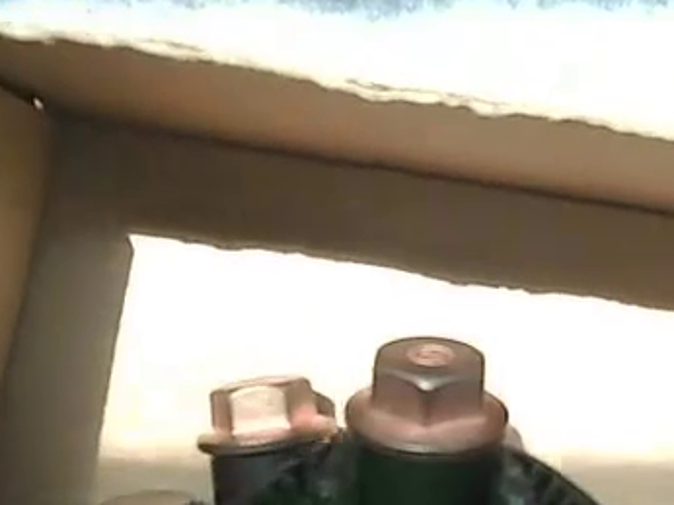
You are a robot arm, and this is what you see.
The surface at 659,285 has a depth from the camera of 14.4 centimetres.
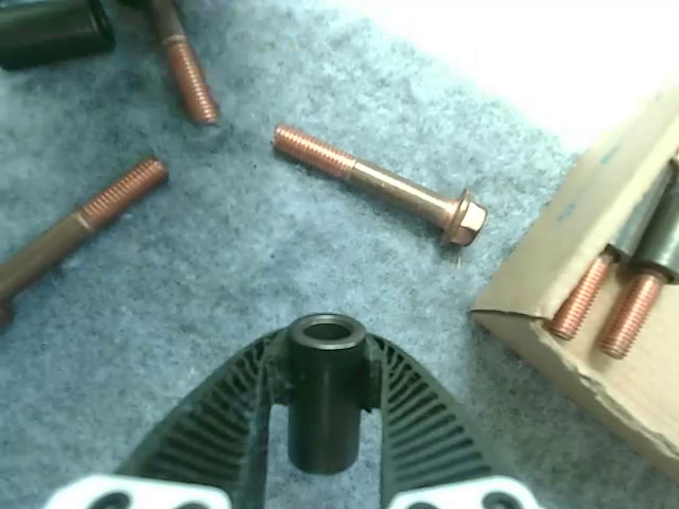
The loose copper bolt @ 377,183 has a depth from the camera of 15.7 centimetres.
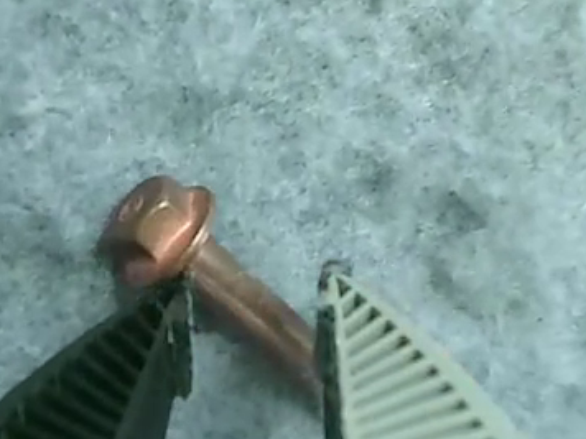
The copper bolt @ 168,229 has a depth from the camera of 12.0 centimetres.
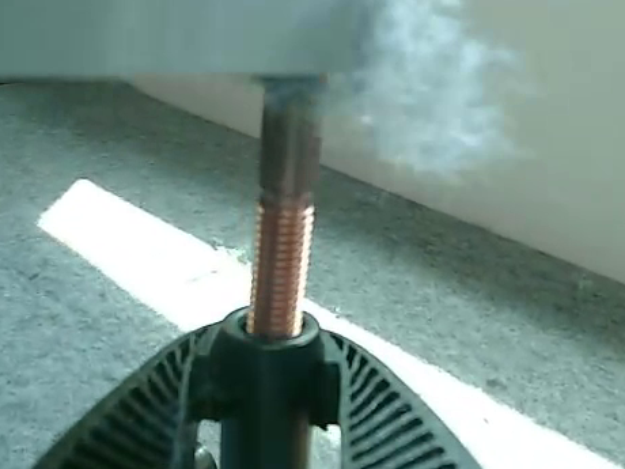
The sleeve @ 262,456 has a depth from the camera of 11.2 centimetres.
